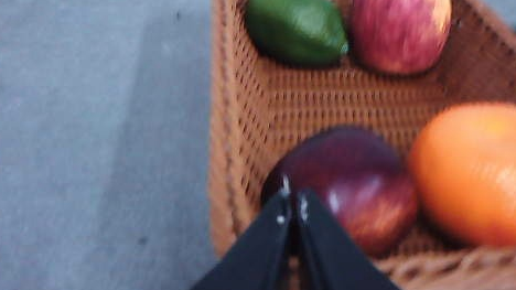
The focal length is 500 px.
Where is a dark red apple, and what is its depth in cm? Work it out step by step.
Pixel: (354, 171)
Opposite edges: (288, 152), (414, 215)
Apparent size = √((414 - 288)² + (215 - 152)²) = 141 px
Real size ≈ 5.9 cm
Depth = focal length · real size / apparent size = 500 · 5.9 / 141 = 20.9 cm
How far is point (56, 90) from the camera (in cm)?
35.1
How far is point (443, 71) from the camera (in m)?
0.370
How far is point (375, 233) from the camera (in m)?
0.199
